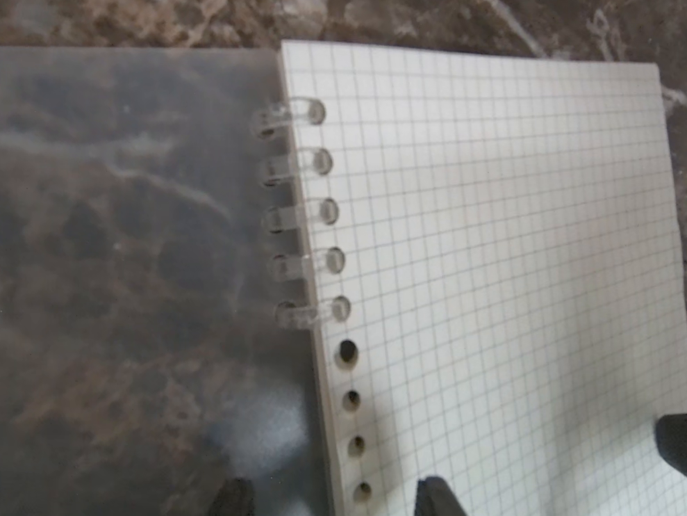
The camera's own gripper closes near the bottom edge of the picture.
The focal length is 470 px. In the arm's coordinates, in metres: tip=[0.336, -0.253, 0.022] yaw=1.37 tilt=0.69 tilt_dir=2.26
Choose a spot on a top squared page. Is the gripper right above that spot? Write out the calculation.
Top squared page: pixel (500, 181)
Spot straight below the gripper: (307, 478)
Offset right in the picture ≈ 0.057 m
Offset up in the picture ≈ 0.068 m
Picture right, in the arm's axes = (cos(yaw), sin(yaw)) = (cos(1.37), sin(1.37)) = (0.199, 0.980)
Picture up, in the arm's axes = (-sin(yaw), cos(yaw)) = (-0.980, 0.199)
Move = offset right × picture right + offset up × picture up = 0.057 × (0.199, 0.980) + 0.068 × (-0.980, 0.199) = (-0.055, 0.069) m
New position = tip + move = (0.336, -0.253) + (-0.055, 0.069) = (0.281, -0.184) m
Length of the move = √((-0.055)² + 0.069²) = 0.088 m
Lined up (within 0.02 m)? 0.088 ≥ 0.02, so no
